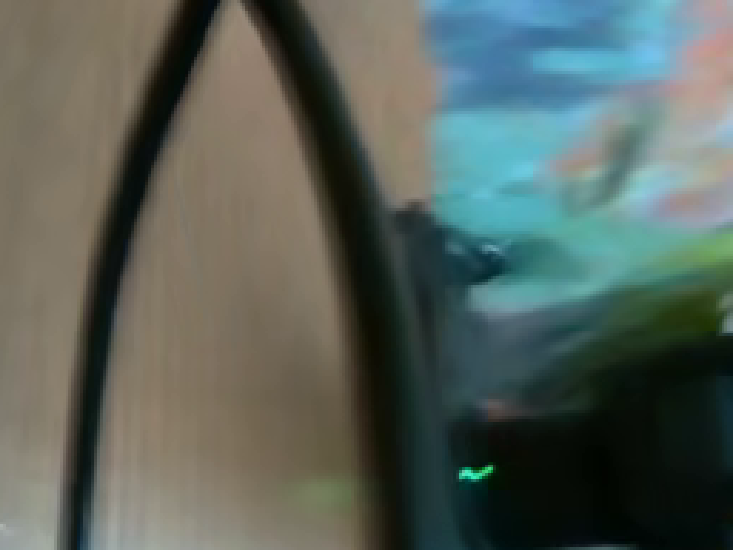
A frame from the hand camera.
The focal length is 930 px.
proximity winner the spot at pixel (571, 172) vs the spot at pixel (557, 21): spot at pixel (557, 21)
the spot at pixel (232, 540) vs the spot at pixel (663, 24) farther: spot at pixel (663, 24)
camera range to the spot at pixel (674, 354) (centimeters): 39.0
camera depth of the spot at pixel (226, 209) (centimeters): 38.7
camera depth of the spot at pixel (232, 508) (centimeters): 34.2
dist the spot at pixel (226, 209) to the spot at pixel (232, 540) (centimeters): 13.5
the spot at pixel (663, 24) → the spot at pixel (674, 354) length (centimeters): 73.6
